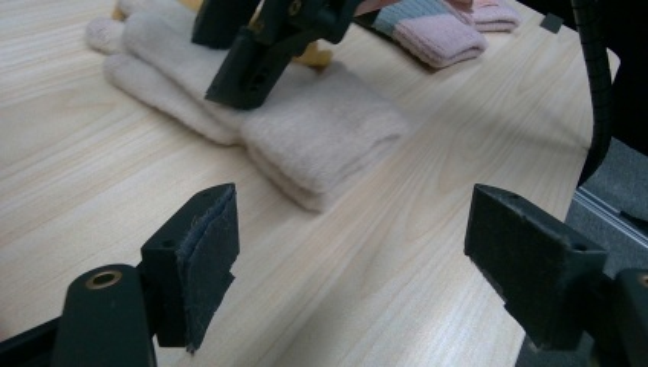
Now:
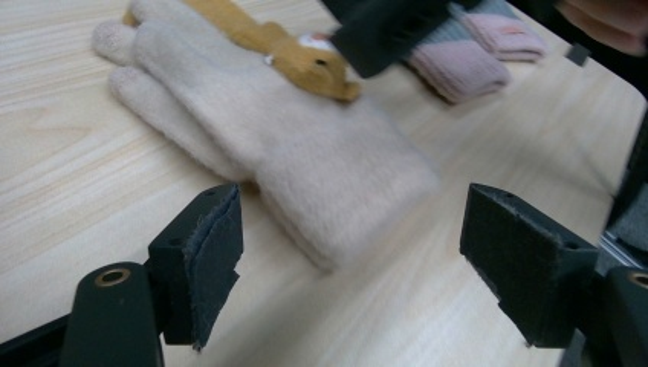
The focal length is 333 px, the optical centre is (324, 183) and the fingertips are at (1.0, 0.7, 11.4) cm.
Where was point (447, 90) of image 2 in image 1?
[428, 57]
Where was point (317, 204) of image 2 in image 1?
[294, 144]
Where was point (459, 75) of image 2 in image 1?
[438, 42]
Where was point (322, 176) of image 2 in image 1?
[298, 123]
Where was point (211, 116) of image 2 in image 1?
[199, 86]
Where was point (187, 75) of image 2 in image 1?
[175, 54]
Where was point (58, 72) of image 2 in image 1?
[59, 65]
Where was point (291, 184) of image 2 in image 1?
[270, 131]
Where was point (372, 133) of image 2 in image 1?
[343, 88]
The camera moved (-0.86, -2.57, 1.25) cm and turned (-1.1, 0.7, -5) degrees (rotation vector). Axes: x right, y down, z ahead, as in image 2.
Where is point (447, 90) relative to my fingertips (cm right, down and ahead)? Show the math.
Match in image 1: (428, 57)
Lens distortion: small
With the camera's turn undone = (428, 57) rotated by (1.1, -0.7, 5) degrees = (435, 60)
Shift in y = 60 - 90 = -30 px
Pixels from centre = 60 - 183 = -123 px
Depth = (focal length * move down - pixels from centre * move ahead) / shift = (333 * (-2.57) - (-123) * 1.25) / (-30) = (-855.81 - (-153.75)) / (-30) = -702.06 / (-30) = 23.4 cm
Right of the camera = (x - centre x) * depth / focal length = (447 - 324) * 23.4 / 333 = 8.6 cm
Down from the camera = (y - centre y) * depth / focal length = (90 - 183) * 23.4 / 333 = -6.5 cm
Offset = (right, down, depth) - fingertips = (8.6, -6.5, 23.4) - (1.0, 0.7, 11.4) = (7.6, -7.2, 12.0) cm
Between the fingers? no
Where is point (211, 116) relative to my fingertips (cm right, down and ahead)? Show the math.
Match in image 1: (199, 86)
Lens distortion: small
With the camera's turn undone = (199, 86) rotated by (1.1, -0.7, 5) degrees = (203, 68)
Shift in y = 68 - 116 = -48 px
Pixels from centre = 68 - 183 = -115 px
Depth = (focal length * move down - pixels from centre * move ahead) / shift = (333 * (-2.57) - (-115) * 1.25) / (-48) = (-855.81 - (-143.75)) / (-48) = -712.06 / (-48) = 14.8 cm
Right of the camera = (x - centre x) * depth / focal length = (211 - 324) * 14.8 / 333 = -5.0 cm
Down from the camera = (y - centre y) * depth / focal length = (116 - 183) * 14.8 / 333 = -3.0 cm
Offset = (right, down, depth) - fingertips = (-5.0, -3.0, 14.8) - (1.0, 0.7, 11.4) = (-6.0, -3.7, 3.4) cm
Between the fingers? no
